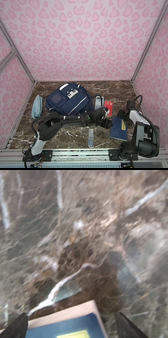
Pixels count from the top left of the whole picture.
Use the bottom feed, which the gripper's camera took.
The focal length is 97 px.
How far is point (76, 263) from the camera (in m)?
0.093
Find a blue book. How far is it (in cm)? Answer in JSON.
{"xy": [65, 327], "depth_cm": 9.2}
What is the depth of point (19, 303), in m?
0.104
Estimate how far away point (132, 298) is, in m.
0.096
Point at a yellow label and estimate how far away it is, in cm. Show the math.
Pixel: (72, 336)
Opposite edges: (58, 335), (89, 335)
Apparent size = 89 - 58 = 31 px
True size ≈ 3.0 cm
Distance from the camera = focal length * true size / apparent size = 97 * 3.0 / 31 = 9.4 cm
